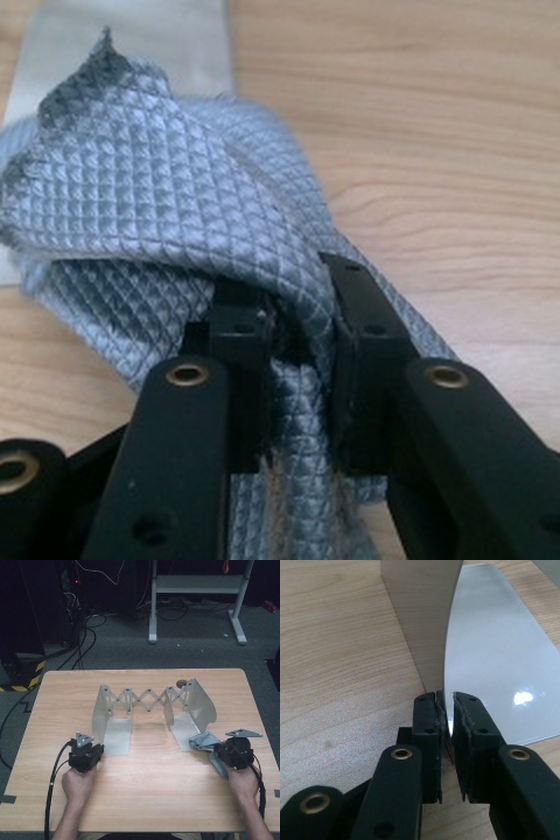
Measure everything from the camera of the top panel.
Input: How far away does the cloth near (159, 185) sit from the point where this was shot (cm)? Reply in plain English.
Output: Seen from the camera, the cloth near (159, 185) lies at a depth of 8.9 centimeters.
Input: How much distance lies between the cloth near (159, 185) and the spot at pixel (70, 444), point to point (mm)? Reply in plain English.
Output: The distance from the cloth near (159, 185) to the spot at pixel (70, 444) is 78 millimeters.
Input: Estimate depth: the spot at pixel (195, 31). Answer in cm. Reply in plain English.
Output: The estimated depth of the spot at pixel (195, 31) from the camera is 20.1 centimeters.
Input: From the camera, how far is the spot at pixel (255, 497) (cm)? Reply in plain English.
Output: From the viewpoint of this photo, the spot at pixel (255, 497) is 9.2 centimeters away.
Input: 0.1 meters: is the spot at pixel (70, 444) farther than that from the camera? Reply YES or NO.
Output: YES
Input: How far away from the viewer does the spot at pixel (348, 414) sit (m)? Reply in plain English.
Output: From where the picture was taken, the spot at pixel (348, 414) is about 0.081 meters away.
